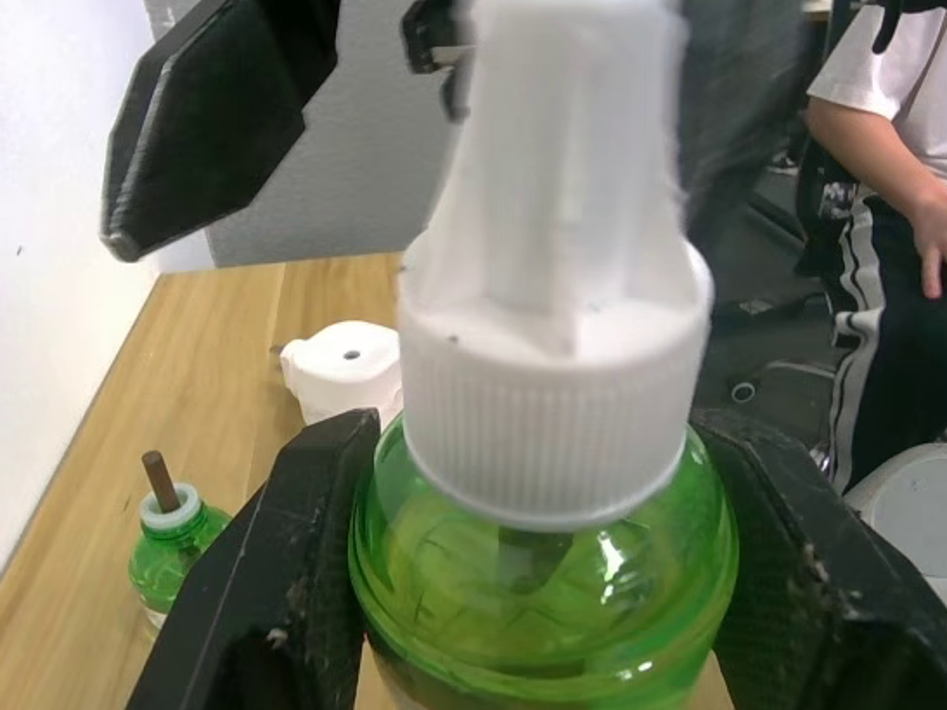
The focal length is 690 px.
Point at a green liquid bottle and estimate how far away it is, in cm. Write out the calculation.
Position in the image: (177, 537)
Edge pixels: (135, 588), (196, 494)
Size in pixels = sqrt((196 - 135)**2 + (588 - 494)**2) = 112 px
True size ~ 4.1 cm
Distance = focal length * true size / size in pixels = 690 * 4.1 / 112 = 25.3 cm
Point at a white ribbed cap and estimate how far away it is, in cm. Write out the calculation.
Position in the image: (558, 293)
Edge pixels: (411, 247), (689, 247)
Size in pixels = 689 - 411 = 278 px
True size ~ 2.4 cm
Distance = focal length * true size / size in pixels = 690 * 2.4 / 278 = 6.0 cm
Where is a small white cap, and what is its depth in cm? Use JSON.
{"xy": [341, 371], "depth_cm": 34.3}
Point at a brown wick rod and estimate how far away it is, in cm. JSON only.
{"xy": [153, 459], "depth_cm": 24.1}
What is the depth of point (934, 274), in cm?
81.8
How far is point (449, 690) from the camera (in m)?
0.065
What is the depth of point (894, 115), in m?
0.864
